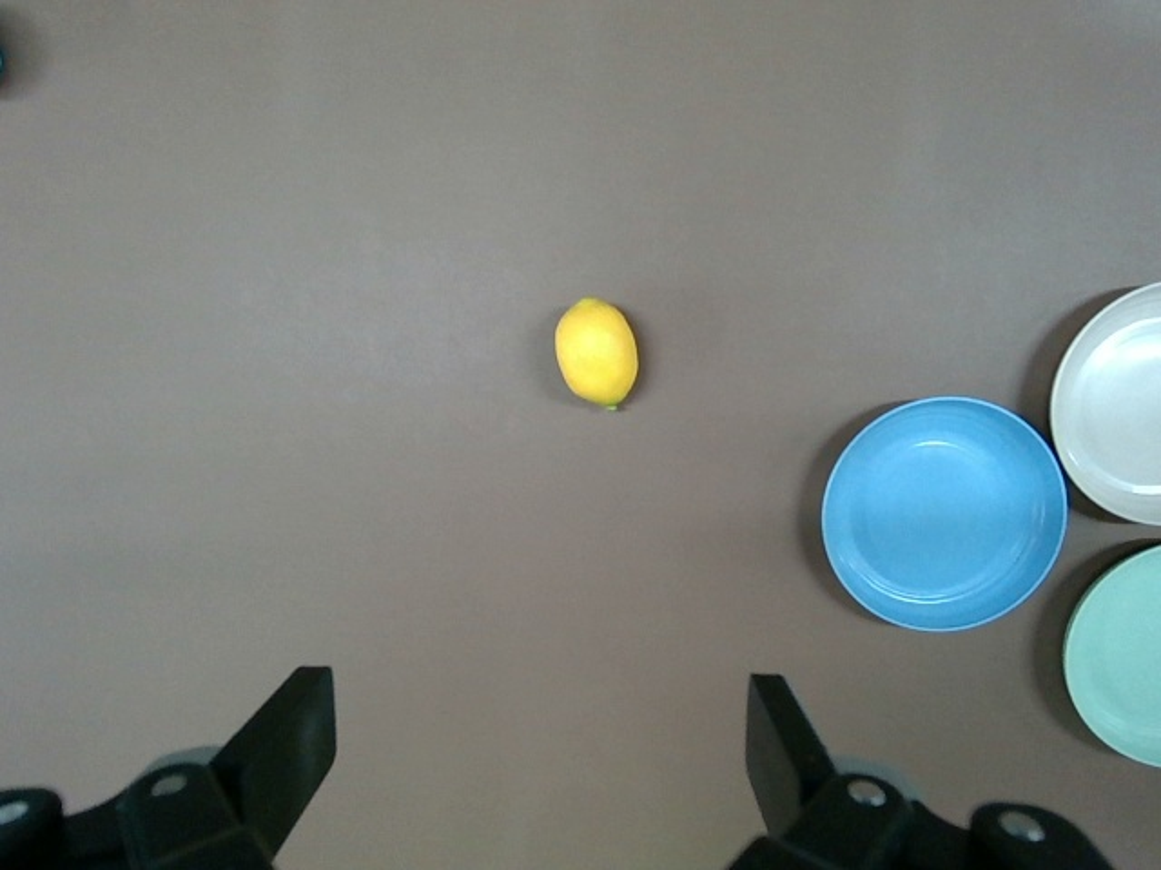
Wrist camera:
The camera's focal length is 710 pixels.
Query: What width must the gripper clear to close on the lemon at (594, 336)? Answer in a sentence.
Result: The real width of the lemon at (594, 336) is roughly 6.3 centimeters.
